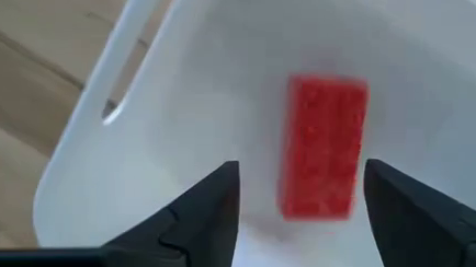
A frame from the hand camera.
Input: So if I just push forward from here, do I pass within 9 millimetres of the red block at 317,166? Return a boolean.
Output: False
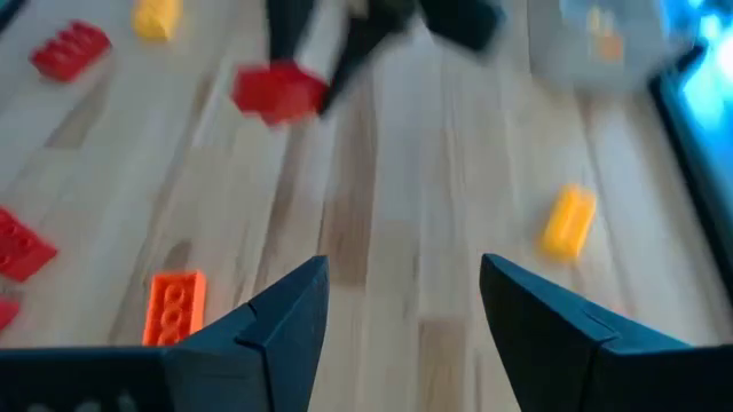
Input: So if I just push forward from here, do I pass within 50 millimetres of the long red block at 273,81? Return a boolean.
Output: False
